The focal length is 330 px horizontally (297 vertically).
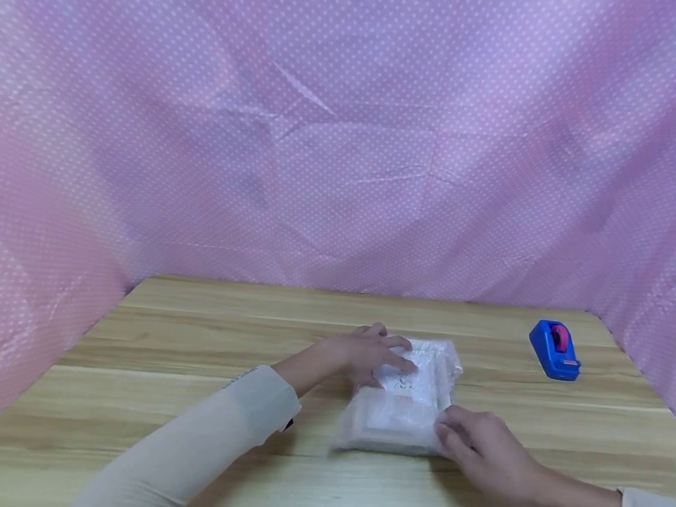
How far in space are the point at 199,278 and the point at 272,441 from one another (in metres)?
0.419

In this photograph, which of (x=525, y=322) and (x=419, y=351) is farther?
(x=525, y=322)

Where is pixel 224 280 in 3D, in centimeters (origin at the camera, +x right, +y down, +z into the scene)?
(-24.3, 6.4, 75.2)

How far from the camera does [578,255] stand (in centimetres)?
58.5

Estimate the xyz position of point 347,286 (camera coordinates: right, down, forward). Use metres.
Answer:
(0.021, 0.080, 0.714)

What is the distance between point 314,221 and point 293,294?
0.195 metres

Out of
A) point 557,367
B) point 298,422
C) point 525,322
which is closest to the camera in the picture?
point 298,422

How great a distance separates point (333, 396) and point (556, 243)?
1.635 feet

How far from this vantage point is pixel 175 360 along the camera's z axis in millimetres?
563

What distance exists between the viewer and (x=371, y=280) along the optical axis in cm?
69.1

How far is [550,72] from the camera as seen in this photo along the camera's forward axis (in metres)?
0.392

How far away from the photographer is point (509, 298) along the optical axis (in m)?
0.682

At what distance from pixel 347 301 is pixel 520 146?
0.457 meters

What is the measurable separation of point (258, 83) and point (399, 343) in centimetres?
48.5

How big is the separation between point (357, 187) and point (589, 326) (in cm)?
57.9

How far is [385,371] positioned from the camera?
0.541 m

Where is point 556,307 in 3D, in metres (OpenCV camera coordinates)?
(0.495, 0.136, 0.681)

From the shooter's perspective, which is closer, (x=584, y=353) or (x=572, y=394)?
(x=572, y=394)

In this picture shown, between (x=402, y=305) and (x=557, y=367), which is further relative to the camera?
(x=402, y=305)

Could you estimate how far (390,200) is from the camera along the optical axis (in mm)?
567

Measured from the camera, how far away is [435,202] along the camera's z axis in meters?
0.538

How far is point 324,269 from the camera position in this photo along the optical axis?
68.6cm

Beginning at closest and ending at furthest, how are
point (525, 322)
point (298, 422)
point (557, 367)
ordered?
1. point (298, 422)
2. point (557, 367)
3. point (525, 322)
